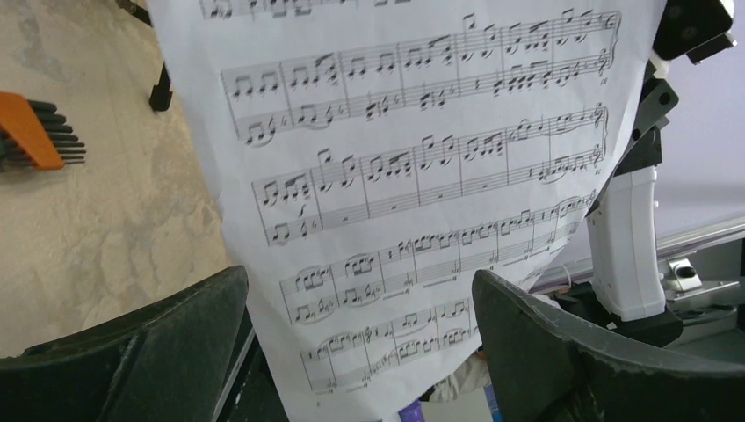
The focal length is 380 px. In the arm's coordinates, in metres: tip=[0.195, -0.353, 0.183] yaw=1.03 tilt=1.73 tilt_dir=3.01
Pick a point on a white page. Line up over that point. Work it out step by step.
White page: pixel (409, 125)
Going straight down, the gripper lands at: (3, 398)
Error right in the picture ≈ -0.040 m (measured in the arm's xy plane; from this camera angle, the point appears right of the landing spot)
Error up in the picture ≈ 0.037 m
Picture right, in the arm's axes = (cos(yaw), sin(yaw)) = (cos(1.03), sin(1.03)) = (0.515, 0.857)
Picture up, in the arm's axes = (-sin(yaw), cos(yaw)) = (-0.857, 0.515)
Move = error right × picture right + error up × picture up = -0.040 × (0.515, 0.857) + 0.037 × (-0.857, 0.515) = (-0.052, -0.015) m
Goal = tip + move = (0.195, -0.353) + (-0.052, -0.015) = (0.143, -0.368) m
Length of the move = √((-0.052)² + (-0.015)²) = 0.054 m
Lined up to begin with (within 0.02 m)? 0.054 ≥ 0.02, so no
